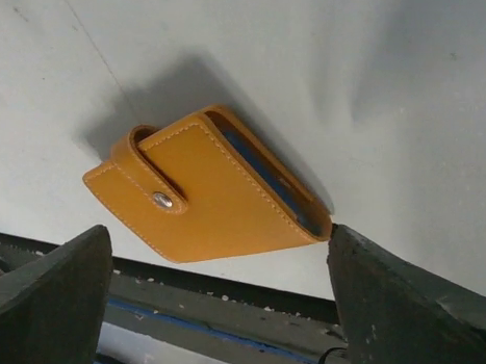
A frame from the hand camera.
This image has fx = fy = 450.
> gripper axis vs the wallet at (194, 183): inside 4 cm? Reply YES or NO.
YES
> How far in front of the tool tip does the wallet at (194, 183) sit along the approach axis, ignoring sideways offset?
3.4 cm
